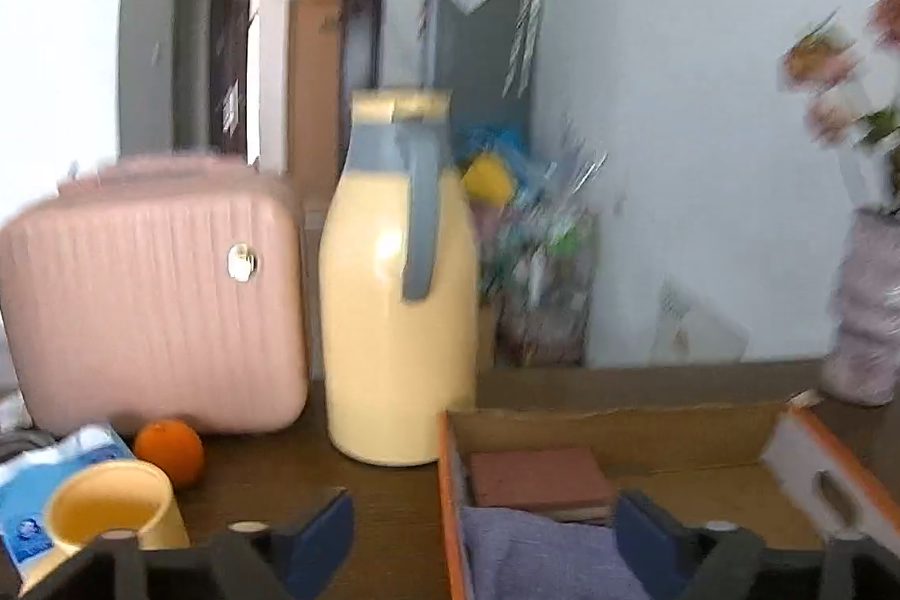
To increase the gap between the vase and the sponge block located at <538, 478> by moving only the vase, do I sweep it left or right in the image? right
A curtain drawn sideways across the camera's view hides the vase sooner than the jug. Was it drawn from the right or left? right
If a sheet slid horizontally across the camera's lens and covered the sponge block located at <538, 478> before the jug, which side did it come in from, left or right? right
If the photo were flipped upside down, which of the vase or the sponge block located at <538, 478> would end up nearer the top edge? the sponge block
